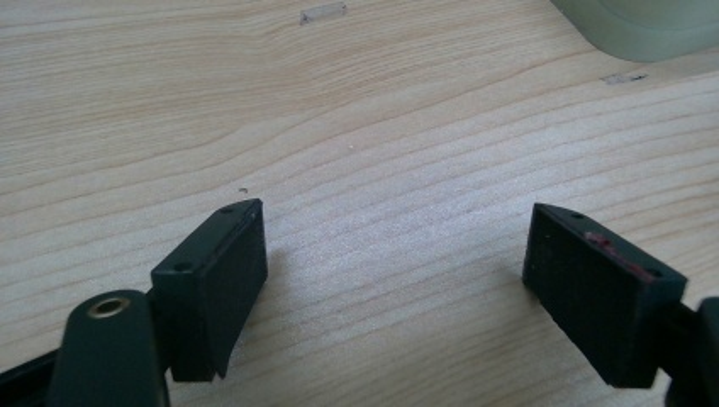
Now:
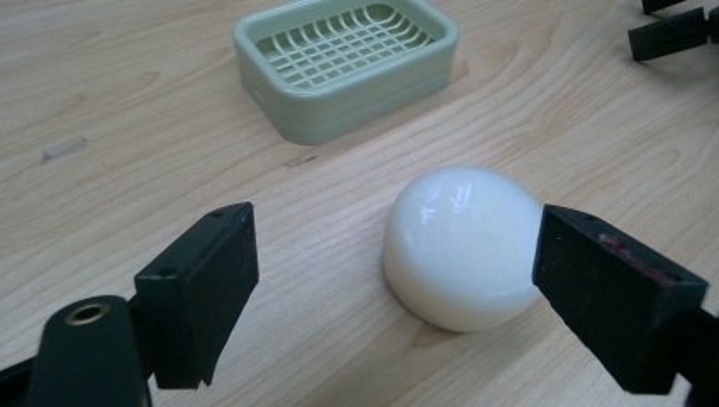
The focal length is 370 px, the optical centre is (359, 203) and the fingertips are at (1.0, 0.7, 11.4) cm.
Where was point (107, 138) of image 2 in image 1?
[370, 9]
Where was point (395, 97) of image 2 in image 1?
out of view
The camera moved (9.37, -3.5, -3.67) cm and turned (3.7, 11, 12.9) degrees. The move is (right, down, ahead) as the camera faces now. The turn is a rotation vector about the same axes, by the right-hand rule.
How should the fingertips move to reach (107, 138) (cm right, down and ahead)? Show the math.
Match in image 1: (370, 9)
Lens distortion: small
With the camera's turn undone = (370, 9) rotated by (-3.7, -11, -12.9) degrees = (259, 45)
Disparity in x = 259 - 107 = 152 px
Pixels from centre = 259 - 359 = -100 px
Depth = (focal length * move right - pixels from centre * move ahead) / disparity = (370 * 9.37 - (-100) * (-3.67)) / 152 = (3466.9 - 367) / 152 = 3099.9 / 152 = 20.4 cm
Right of the camera ≈ -14.1 cm
Down from the camera ≈ -3.7 cm
From the fingertips = (right, down, depth) - fingertips = (-14.1, -3.7, 20.4) - (1.0, 0.7, 11.4) = (-15.1, -4.4, 9.0) cm
Between the fingers? no
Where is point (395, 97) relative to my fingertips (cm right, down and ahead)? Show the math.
Match in image 1: out of view, so can't triangulate
Estimated depth ≈ 21.6 cm
Right of the camera = (x - centre x) * depth / focal length = (395 - 359) * 21.6 / 370 = 2.1 cm
Down from the camera = (y - centre y) * depth / focal length = (97 - 203) * 21.6 / 370 = -6.2 cm
From the fingertips = (right, down, depth) - fingertips = (2.1, -6.2, 21.6) - (1.0, 0.7, 11.4) = (1.1, -6.9, 10.2) cm
Between the fingers? no
